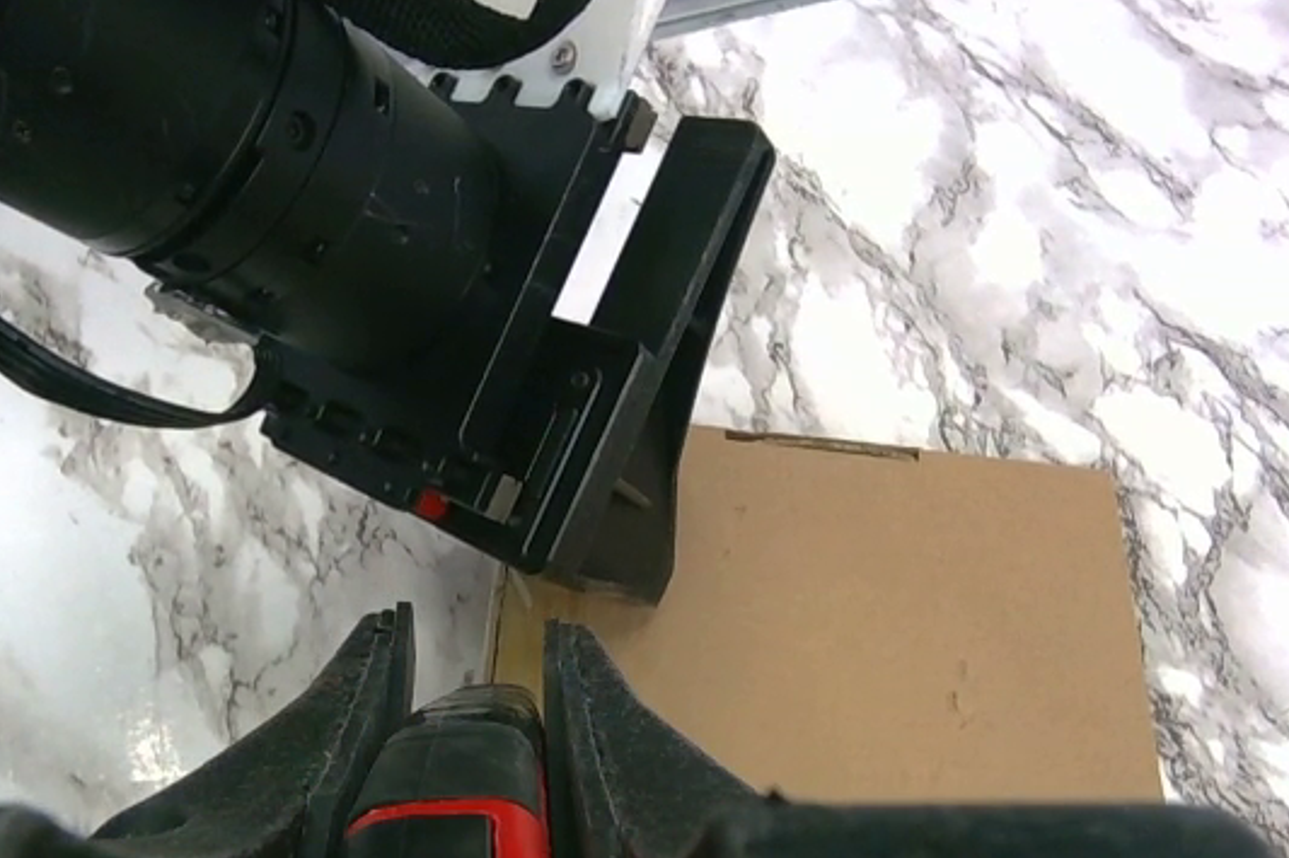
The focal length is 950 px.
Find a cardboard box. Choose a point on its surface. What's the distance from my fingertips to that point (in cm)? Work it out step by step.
Where the fingertips would meet: at (492, 646), depth ≈ 14.9 cm
Cardboard box: at (886, 624), depth ≈ 26.7 cm
Ahead = object depth − fingertip depth = 26.7 − 14.9 = 11.8 cm
Right of the fingertips ≈ 10.6 cm
Down from the fingertips ≈ 1.0 cm
Distance = √(ahead² + right² + down²) = √(11.8² + 10.6² + 1.0²) = 15.9 cm
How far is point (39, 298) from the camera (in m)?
0.376
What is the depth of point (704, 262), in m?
0.188
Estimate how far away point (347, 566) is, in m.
0.335
